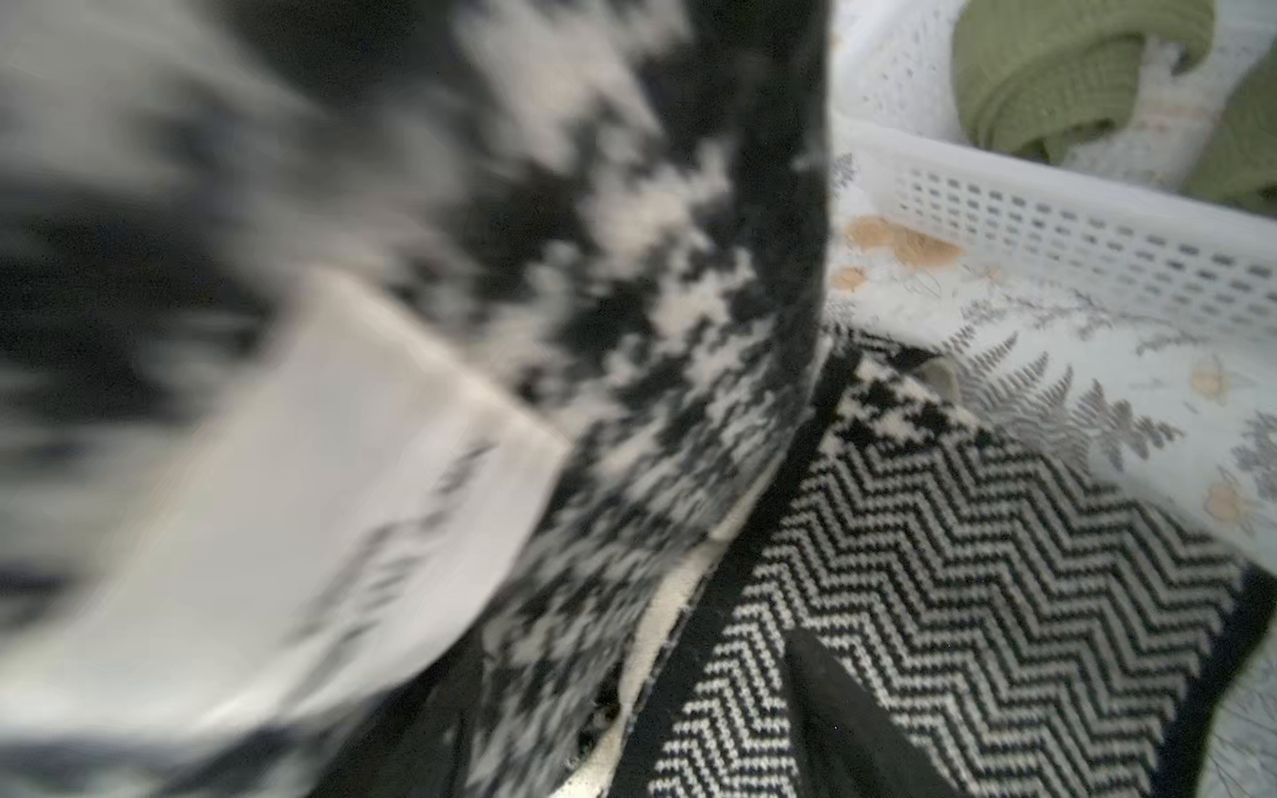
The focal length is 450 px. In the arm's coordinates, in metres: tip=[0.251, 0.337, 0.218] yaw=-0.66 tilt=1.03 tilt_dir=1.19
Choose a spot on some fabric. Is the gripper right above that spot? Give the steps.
Fabric: at (1044, 59)
Going straight down, the gripper lands at: (777, 661)
Gap right in the picture: about 0.200 m
Gap up in the picture: about 0.281 m
Picture right, in the arm's axes = (cos(yaw), sin(yaw)) = (cos(-0.66), sin(-0.66)) = (0.790, -0.613)
Picture up, in the arm's axes = (-sin(yaw), cos(yaw)) = (0.613, 0.790)
Move = gap right * picture right + gap up * picture up = 0.200 * (0.790, -0.613) + 0.281 * (0.613, 0.790) = (0.330, 0.099) m
Target = tip + move = (0.251, 0.337) + (0.330, 0.099) = (0.581, 0.436) m
Length of the move = sqrt(0.330^2 + 0.099^2) = 0.345 m
Lined up (within 0.02 m)? 0.345 >= 0.02, so no
